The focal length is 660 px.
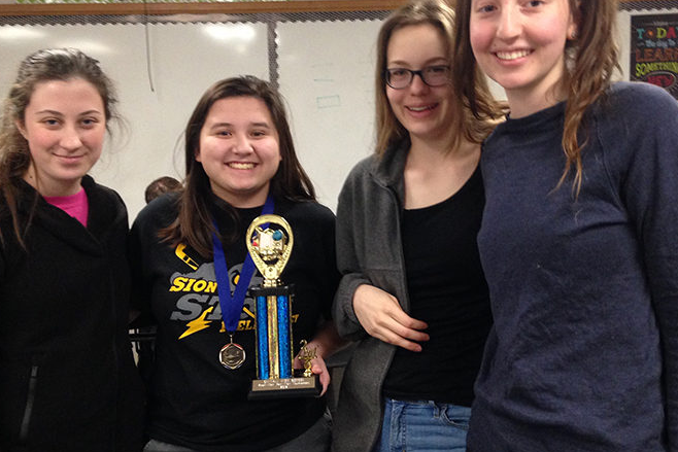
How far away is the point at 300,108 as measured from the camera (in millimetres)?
4509

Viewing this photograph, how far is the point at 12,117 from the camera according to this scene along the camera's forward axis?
1424 mm

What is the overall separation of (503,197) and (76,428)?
97 cm

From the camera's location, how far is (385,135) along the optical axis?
1483 mm

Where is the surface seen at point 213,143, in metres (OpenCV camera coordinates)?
(-0.28, -0.18, 1.50)

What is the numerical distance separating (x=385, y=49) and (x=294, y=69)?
3.17 meters

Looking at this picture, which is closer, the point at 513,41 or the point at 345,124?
the point at 513,41

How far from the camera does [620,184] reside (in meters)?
0.96

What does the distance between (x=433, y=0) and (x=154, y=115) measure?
11.3ft

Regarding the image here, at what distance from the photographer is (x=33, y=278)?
4.40 feet

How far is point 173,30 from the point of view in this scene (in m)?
4.43

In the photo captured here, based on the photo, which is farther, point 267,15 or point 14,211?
point 267,15

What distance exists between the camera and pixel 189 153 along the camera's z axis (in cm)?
159

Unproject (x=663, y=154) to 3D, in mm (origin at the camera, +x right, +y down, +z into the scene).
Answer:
(453, -99, 904)

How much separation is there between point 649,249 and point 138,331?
48.8 inches

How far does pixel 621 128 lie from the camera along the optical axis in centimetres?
95

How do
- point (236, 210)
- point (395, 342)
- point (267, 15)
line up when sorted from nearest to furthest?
point (395, 342), point (236, 210), point (267, 15)

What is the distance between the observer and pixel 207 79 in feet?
14.7

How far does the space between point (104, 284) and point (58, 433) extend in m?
0.31

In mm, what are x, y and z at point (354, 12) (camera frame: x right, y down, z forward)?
(108, -1422, 4417)

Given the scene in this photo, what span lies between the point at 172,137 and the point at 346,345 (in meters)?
3.17

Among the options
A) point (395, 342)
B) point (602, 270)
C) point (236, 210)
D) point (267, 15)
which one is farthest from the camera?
point (267, 15)

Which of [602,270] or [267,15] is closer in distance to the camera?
[602,270]
